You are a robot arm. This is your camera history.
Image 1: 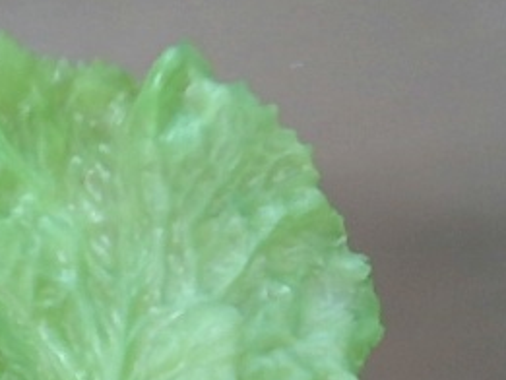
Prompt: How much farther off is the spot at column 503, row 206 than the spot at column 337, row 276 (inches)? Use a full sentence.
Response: Depth-wise, the spot at column 503, row 206 exceeds the spot at column 337, row 276 by 11.6 inches.

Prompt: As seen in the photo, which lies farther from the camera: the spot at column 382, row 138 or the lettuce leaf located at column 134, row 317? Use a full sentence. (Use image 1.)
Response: Between the spot at column 382, row 138 and the lettuce leaf located at column 134, row 317, the object deeper in the scene is the spot at column 382, row 138.

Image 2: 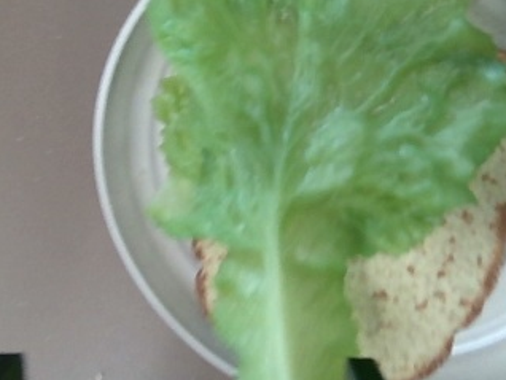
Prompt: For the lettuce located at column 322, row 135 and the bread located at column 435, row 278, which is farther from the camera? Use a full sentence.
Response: From the camera's viewpoint, the farther of the lettuce located at column 322, row 135 and the bread located at column 435, row 278 is the bread.

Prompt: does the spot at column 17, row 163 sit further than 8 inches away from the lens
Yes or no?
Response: Yes

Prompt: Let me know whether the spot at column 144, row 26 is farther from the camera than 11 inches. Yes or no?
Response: No

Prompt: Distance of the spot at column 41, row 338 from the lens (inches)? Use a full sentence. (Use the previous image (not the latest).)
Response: The camera sees the spot at column 41, row 338 at a depth of 5.9 inches.

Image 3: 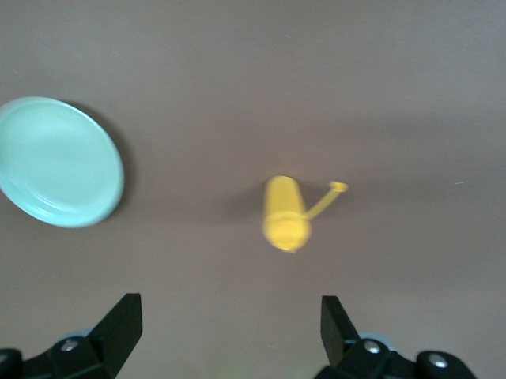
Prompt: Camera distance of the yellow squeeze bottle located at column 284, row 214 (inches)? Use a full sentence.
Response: The yellow squeeze bottle located at column 284, row 214 lies at roughly 13.9 inches from the camera.

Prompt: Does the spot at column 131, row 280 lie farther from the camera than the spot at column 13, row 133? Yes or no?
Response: Yes

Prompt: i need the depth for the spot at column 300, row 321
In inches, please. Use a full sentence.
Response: From the viewpoint of this photo, the spot at column 300, row 321 is 22.8 inches away.

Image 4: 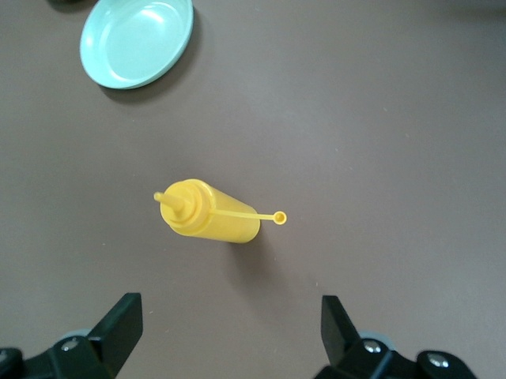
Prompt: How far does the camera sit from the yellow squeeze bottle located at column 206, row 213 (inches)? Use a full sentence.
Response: Looking through the camera, the yellow squeeze bottle located at column 206, row 213 is about 9.5 inches away.

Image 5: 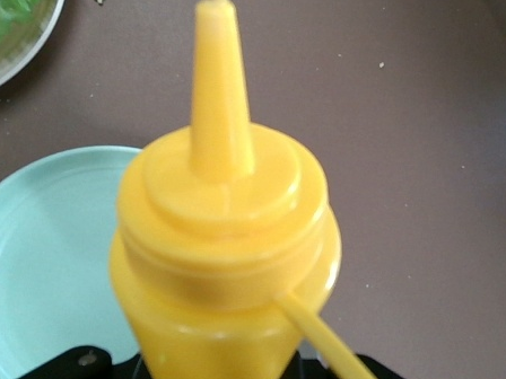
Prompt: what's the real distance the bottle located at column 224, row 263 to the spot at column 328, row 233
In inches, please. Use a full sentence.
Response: The vector from the bottle located at column 224, row 263 to the spot at column 328, row 233 has a length of 8.1 inches.

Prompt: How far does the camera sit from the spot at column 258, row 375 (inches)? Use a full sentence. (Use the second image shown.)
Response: In camera coordinates, the spot at column 258, row 375 has a depth of 8.3 inches.

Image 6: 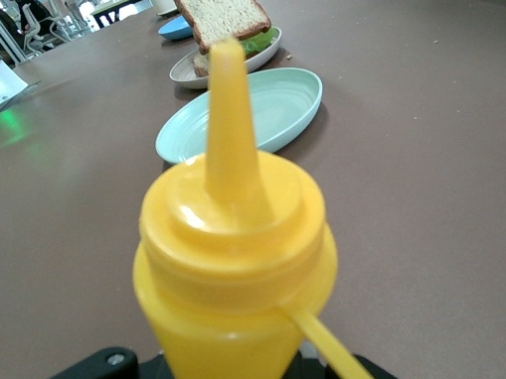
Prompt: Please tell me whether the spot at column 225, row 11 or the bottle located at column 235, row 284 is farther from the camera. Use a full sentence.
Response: Of the spot at column 225, row 11 and the bottle located at column 235, row 284, the camera is farther from the spot at column 225, row 11.

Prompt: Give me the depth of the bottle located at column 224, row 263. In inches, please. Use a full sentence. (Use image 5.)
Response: Measured from the camera, the bottle located at column 224, row 263 is 4.1 inches away.

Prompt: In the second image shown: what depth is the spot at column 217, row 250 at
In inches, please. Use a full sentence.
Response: The spot at column 217, row 250 lies at roughly 9.9 inches from the camera.

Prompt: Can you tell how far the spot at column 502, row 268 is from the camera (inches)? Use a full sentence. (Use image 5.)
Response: The distance between the lens and the spot at column 502, row 268 is 14.6 inches.

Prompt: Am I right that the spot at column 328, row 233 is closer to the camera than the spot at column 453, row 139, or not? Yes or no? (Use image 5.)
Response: Yes

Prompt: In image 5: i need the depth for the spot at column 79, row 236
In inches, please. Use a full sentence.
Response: The spot at column 79, row 236 lies at roughly 11.9 inches from the camera.

